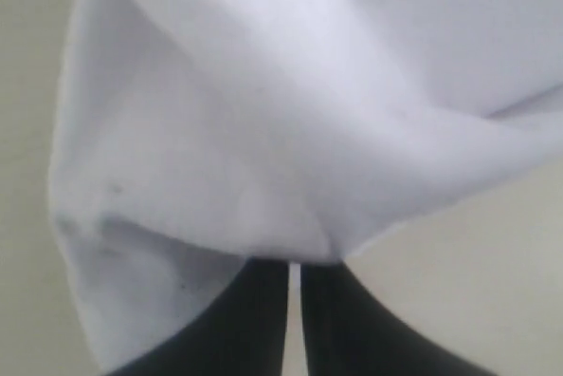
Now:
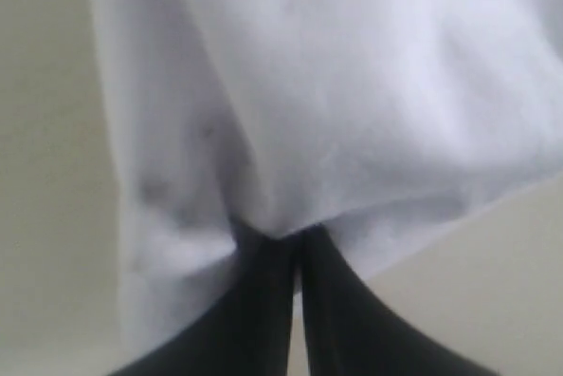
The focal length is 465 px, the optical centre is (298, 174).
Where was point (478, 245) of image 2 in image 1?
hidden
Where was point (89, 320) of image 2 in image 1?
out of view
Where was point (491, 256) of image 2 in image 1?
hidden
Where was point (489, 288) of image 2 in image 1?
hidden
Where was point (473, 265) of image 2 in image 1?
hidden
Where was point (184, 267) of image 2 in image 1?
out of view
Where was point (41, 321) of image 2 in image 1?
out of view
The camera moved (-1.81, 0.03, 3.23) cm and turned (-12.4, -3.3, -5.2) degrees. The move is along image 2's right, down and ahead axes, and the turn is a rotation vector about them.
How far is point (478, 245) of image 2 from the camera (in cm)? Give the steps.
Same point in image 1: hidden, so can't triangulate
Depth ≈ 14.1 cm
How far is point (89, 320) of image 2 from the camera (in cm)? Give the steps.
Same point in image 1: out of view, so can't triangulate
Depth ≈ 12.8 cm
